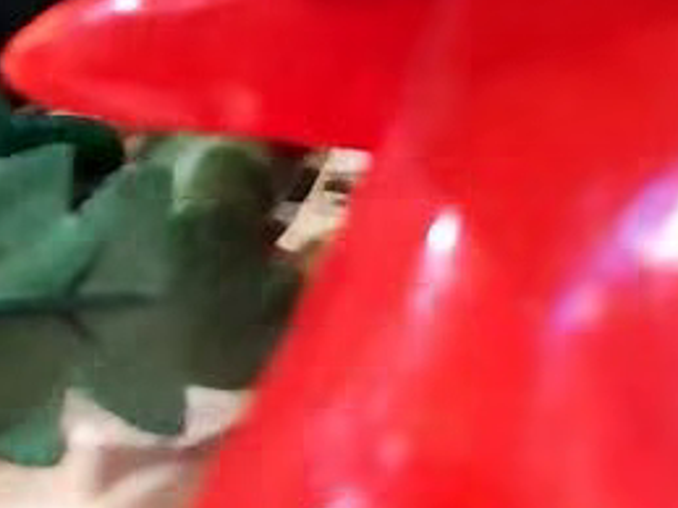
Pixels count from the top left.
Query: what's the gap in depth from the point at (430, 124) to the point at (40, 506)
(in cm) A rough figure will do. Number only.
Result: 6
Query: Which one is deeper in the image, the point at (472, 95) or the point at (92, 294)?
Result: point at (92, 294)
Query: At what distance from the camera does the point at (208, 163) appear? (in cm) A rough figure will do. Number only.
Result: 15
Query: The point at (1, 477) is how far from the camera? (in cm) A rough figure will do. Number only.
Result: 13
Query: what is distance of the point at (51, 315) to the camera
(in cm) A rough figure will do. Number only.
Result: 14
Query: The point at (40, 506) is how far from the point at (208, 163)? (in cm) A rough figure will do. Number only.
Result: 6
